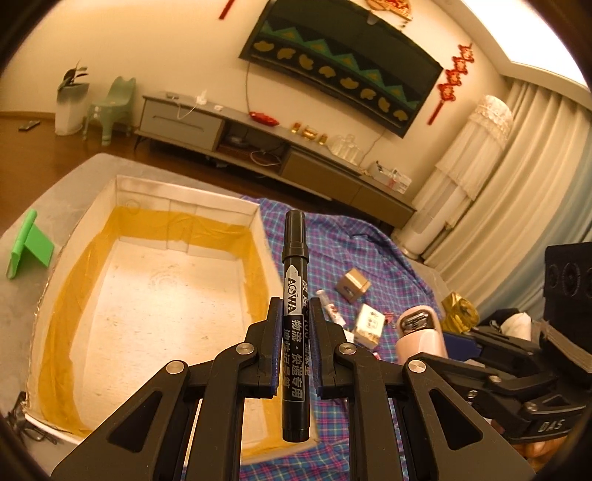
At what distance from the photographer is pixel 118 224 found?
10.91 inches

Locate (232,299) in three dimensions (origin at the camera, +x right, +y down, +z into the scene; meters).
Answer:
(-0.090, 0.081, 0.329)

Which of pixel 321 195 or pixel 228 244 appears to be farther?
pixel 321 195

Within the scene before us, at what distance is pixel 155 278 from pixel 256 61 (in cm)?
158.8

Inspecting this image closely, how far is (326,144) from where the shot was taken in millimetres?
1715

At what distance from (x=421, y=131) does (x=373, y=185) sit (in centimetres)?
78.8

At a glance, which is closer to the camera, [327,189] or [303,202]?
[327,189]

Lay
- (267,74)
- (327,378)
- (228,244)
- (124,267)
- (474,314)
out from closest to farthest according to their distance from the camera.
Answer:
(327,378), (124,267), (228,244), (474,314), (267,74)

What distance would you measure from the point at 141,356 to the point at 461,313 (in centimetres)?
62.9

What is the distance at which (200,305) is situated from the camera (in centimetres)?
29.8

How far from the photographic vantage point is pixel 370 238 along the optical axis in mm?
633

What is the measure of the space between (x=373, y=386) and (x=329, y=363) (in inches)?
0.73

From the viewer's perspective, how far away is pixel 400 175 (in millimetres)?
1836

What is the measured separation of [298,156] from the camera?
4.646ft

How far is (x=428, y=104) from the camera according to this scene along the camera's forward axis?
1452mm

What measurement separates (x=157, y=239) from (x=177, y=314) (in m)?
0.127

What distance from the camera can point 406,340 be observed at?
4.01 inches

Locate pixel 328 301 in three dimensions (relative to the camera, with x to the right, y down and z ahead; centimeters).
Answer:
(6.7, 10.3, 40.6)

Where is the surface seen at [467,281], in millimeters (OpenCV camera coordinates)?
(1501, 304, 1521)

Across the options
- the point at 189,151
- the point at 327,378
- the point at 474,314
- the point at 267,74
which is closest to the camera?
the point at 327,378

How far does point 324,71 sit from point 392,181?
1.060 m

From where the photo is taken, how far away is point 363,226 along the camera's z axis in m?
0.620

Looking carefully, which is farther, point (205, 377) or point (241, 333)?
point (241, 333)
